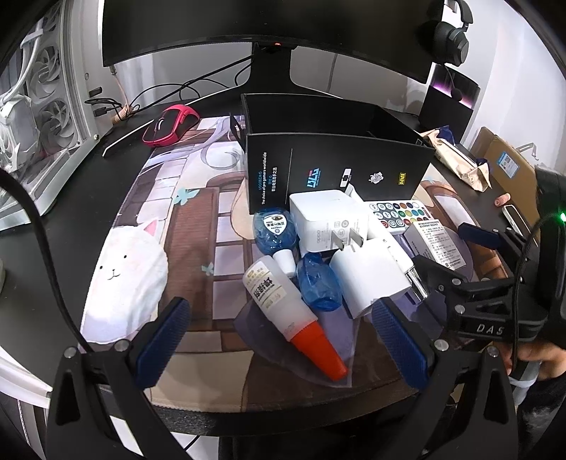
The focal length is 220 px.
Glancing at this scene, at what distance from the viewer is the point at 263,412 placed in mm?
90

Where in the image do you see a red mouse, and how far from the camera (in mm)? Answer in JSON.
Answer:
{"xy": [170, 126], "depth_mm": 242}

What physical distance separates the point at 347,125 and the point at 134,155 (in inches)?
11.62

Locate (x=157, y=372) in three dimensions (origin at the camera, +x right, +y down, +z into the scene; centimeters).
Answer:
(-4.7, 5.2, 6.1)

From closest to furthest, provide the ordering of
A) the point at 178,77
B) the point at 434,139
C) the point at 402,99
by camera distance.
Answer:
the point at 434,139, the point at 178,77, the point at 402,99

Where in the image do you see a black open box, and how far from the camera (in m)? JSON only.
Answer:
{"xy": [336, 170], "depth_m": 0.162}

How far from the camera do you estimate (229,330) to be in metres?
0.12

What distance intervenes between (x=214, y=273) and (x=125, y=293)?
72mm

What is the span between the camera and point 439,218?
201mm

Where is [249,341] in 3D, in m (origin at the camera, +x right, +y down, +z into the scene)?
(-0.019, 0.063, 0.116)

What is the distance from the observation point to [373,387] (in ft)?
0.33

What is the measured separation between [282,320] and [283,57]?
0.49m

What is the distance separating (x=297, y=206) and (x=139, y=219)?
143 millimetres

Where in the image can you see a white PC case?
(32, 124)

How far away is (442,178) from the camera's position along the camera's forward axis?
26.4cm

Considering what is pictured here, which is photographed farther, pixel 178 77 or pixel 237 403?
pixel 178 77

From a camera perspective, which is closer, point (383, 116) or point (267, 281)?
point (267, 281)

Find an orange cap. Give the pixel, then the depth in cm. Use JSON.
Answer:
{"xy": [319, 350], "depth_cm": 10.2}

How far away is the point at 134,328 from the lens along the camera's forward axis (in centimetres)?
11.1

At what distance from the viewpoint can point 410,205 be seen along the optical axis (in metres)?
0.20

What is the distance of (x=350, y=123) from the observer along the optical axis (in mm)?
242

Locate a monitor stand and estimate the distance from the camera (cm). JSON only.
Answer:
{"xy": [272, 67], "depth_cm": 36.8}
